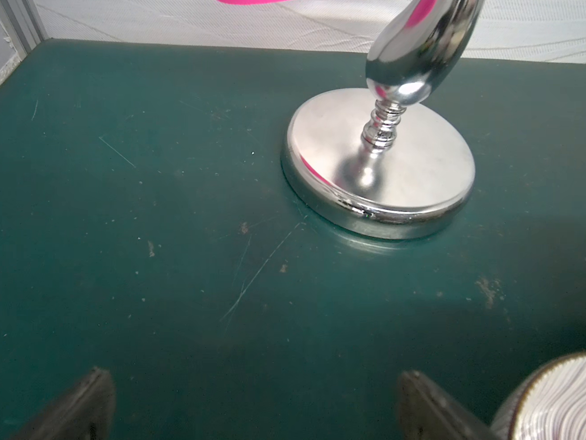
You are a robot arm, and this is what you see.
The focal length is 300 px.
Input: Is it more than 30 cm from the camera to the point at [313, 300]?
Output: no
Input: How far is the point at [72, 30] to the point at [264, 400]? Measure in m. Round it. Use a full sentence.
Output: In the real scene, the point at [72, 30] and the point at [264, 400] are separated by 0.43 m, point to point.
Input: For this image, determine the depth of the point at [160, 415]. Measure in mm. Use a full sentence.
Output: The point at [160, 415] lies at roughly 131 mm from the camera.
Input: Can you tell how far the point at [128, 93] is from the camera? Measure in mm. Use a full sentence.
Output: The camera sees the point at [128, 93] at a depth of 275 mm.
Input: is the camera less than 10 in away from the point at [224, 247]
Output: yes
